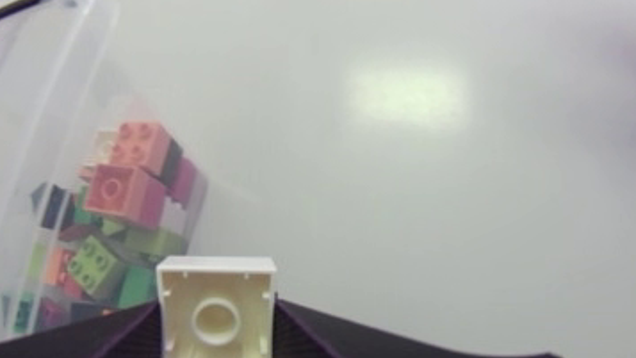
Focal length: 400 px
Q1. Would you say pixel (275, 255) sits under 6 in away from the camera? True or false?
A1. False

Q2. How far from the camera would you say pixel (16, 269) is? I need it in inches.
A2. Looks like 4.3 in.

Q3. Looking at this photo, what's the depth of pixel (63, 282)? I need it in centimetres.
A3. It's about 15.0 cm away.

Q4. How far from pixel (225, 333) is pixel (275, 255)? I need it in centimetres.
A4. 17.1 cm or so.

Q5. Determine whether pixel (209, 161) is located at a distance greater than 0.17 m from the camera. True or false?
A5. True

